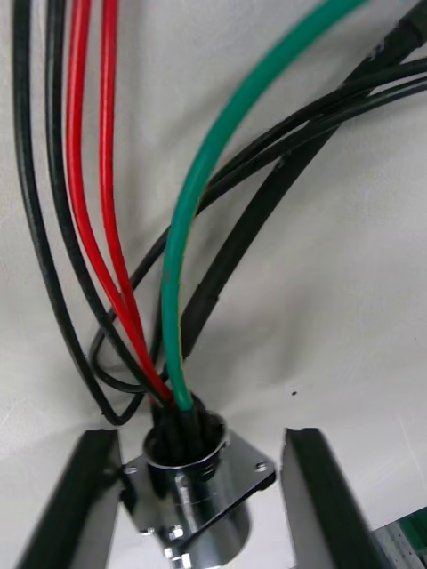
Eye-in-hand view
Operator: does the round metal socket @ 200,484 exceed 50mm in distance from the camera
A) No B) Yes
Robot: B) Yes
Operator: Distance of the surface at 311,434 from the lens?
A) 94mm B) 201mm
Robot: A) 94mm
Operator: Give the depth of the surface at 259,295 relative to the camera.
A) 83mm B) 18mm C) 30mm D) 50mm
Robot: A) 83mm
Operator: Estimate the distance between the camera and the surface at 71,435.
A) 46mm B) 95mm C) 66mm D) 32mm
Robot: B) 95mm
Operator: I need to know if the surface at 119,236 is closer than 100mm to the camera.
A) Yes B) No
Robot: A) Yes
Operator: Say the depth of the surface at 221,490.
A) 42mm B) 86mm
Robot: B) 86mm
